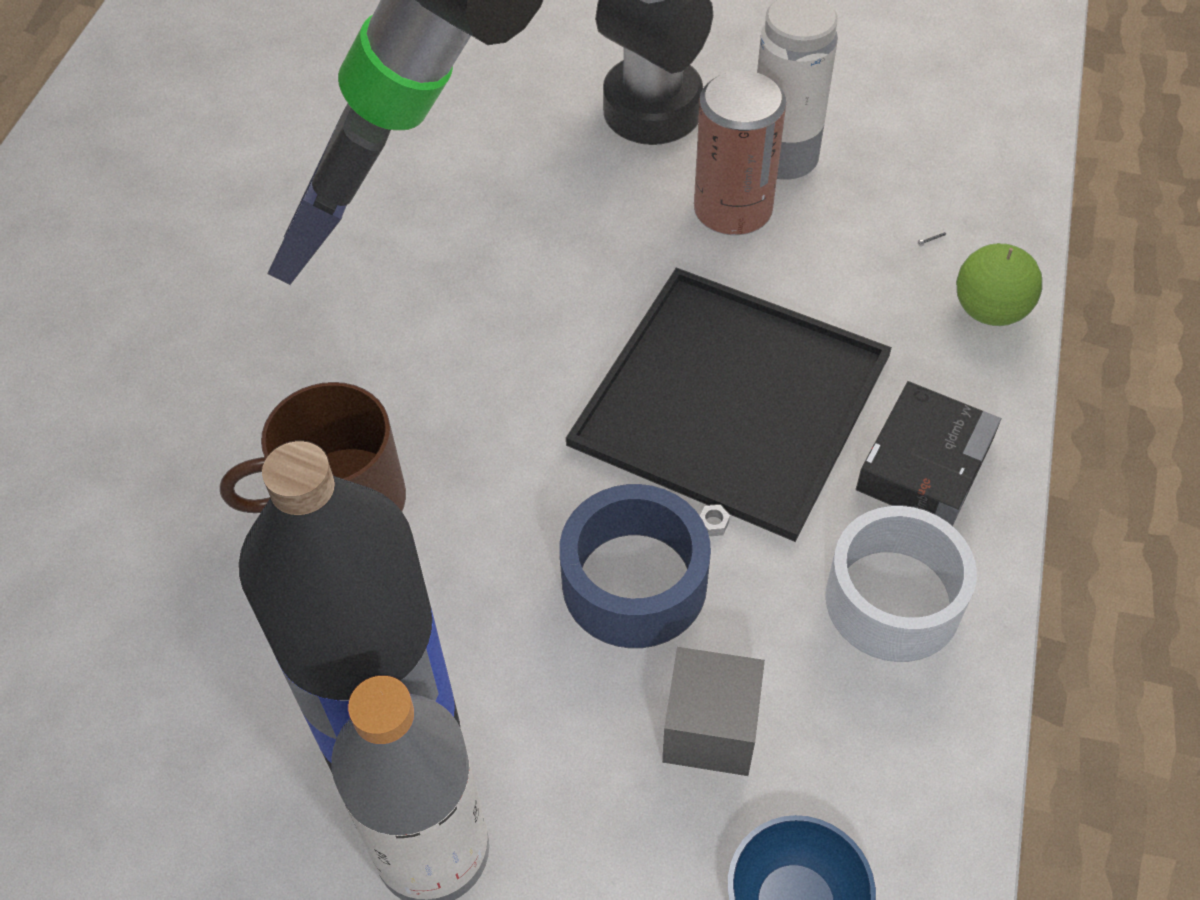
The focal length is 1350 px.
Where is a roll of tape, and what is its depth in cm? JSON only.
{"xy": [918, 544], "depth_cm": 92.3}
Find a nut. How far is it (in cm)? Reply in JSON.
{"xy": [718, 514], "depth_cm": 95.5}
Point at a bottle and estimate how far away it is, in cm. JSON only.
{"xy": [411, 791], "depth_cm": 67.8}
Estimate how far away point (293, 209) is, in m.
1.14
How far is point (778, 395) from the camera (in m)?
1.02
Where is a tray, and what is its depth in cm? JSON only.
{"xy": [731, 402], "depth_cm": 101.3}
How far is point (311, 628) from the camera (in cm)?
65.2
